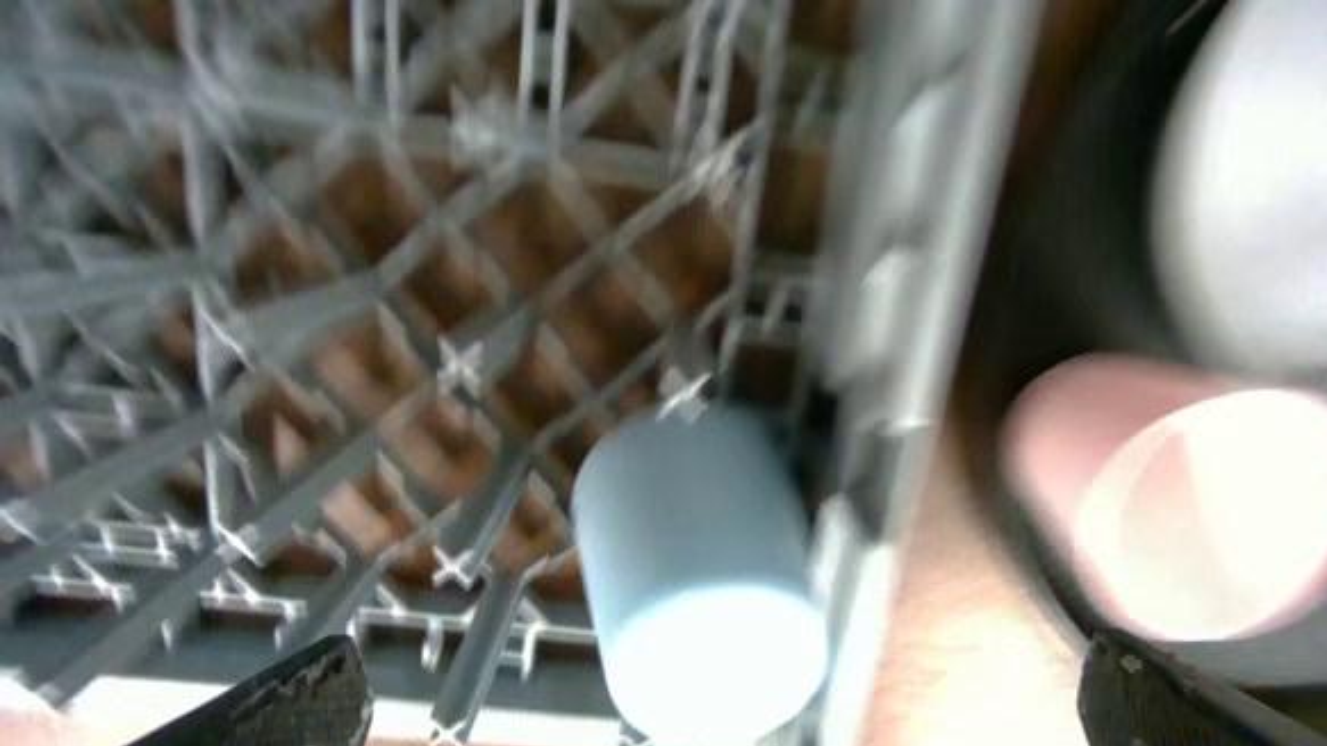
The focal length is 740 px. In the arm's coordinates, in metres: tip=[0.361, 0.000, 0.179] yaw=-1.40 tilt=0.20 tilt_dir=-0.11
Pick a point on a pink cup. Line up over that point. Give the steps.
Pink cup: at (1200, 481)
Going straight down, the gripper lands at: (701, 378)
Offset right in the picture ≈ 0.139 m
Offset up in the picture ≈ -0.015 m
Picture right, in the arm's axes = (cos(yaw), sin(yaw)) = (cos(-1.40), sin(-1.40)) = (0.170, -0.985)
Picture up, in the arm's axes = (-sin(yaw), cos(yaw)) = (0.985, 0.170)
Move = offset right × picture right + offset up × picture up = 0.139 × (0.170, -0.985) + (-0.015) × (0.985, 0.170) = (0.009, -0.139) m
Target = tip + move = (0.361, 0.000) + (0.009, -0.139) = (0.370, -0.139) m
Distance to move = √(0.009² + (-0.139)²) = 0.139 m
Lined up before the move (within 0.02 m)? 0.139 ≥ 0.02, so no
